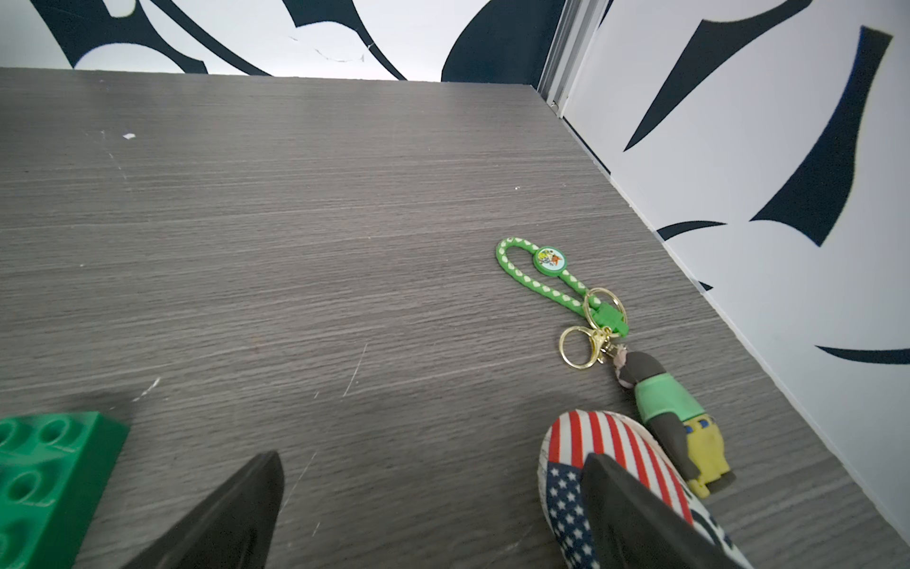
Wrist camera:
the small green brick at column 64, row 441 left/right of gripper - Left.
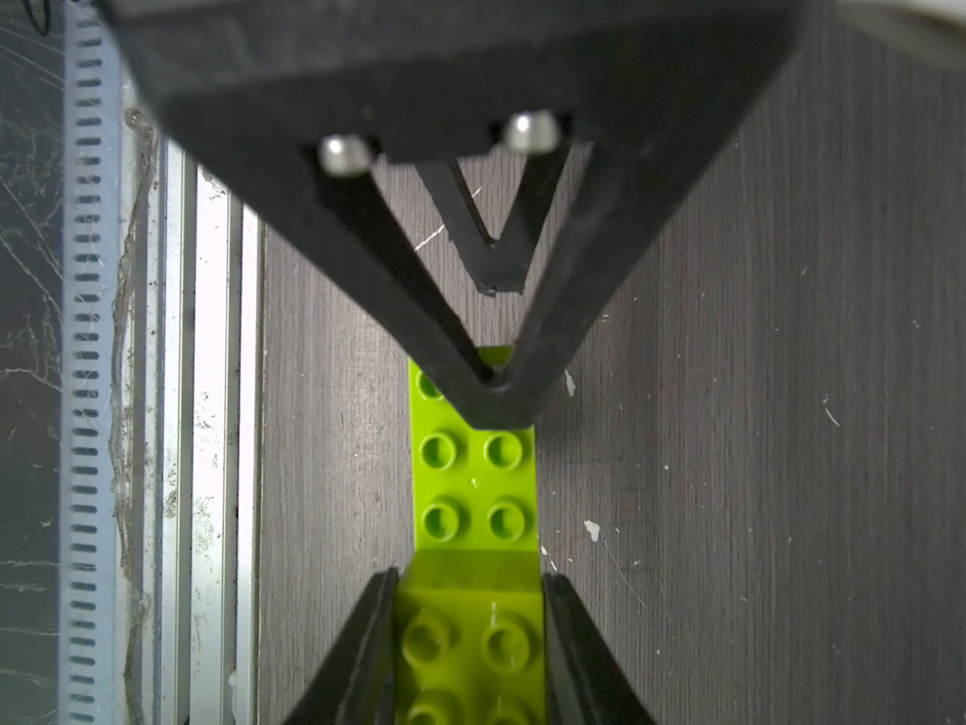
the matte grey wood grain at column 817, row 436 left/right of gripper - Right.
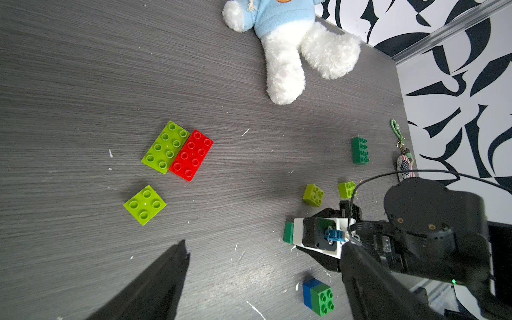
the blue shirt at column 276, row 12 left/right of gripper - Right.
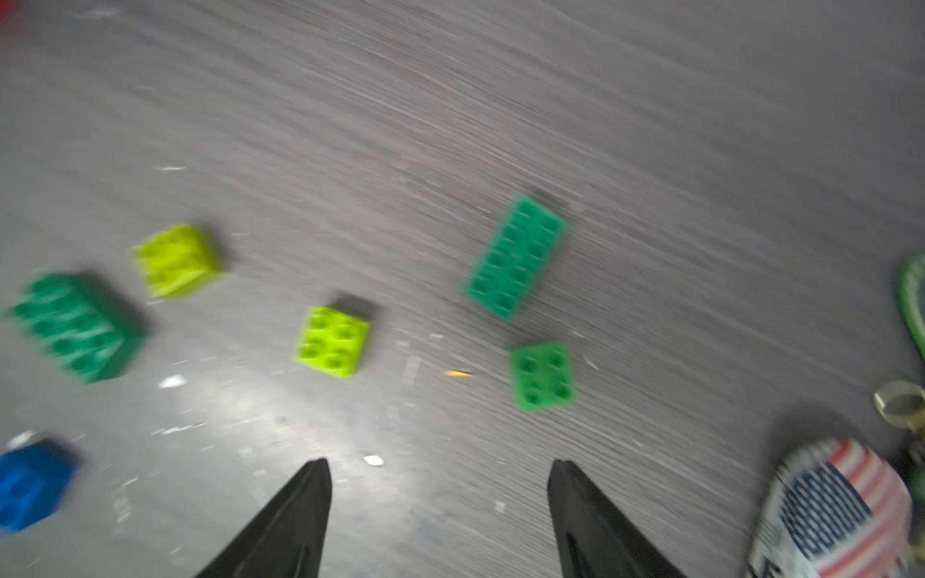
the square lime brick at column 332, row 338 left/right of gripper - Left.
